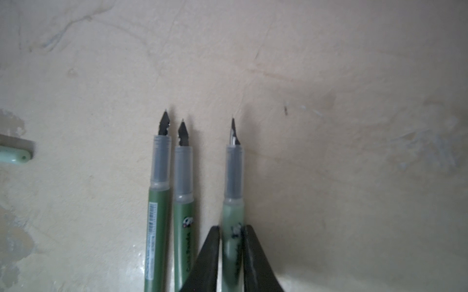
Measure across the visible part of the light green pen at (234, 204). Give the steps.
Physical span ≈ 1.1 cm
Opposite edges: (223, 204), (243, 205)
Span in the image = √((243 - 223)² + (205 - 204)²) = 20 px
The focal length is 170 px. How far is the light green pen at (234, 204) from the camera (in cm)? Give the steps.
Depth = focal length × physical span / span in the image = 170 × 1.1 / 20 = 9.4 cm
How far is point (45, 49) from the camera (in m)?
0.13
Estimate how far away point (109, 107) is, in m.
0.12
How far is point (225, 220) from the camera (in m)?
0.09
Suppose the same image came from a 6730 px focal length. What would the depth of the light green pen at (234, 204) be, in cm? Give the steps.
Depth = focal length × physical span / span in the image = 6730 × 1.1 / 20 = 370.2 cm
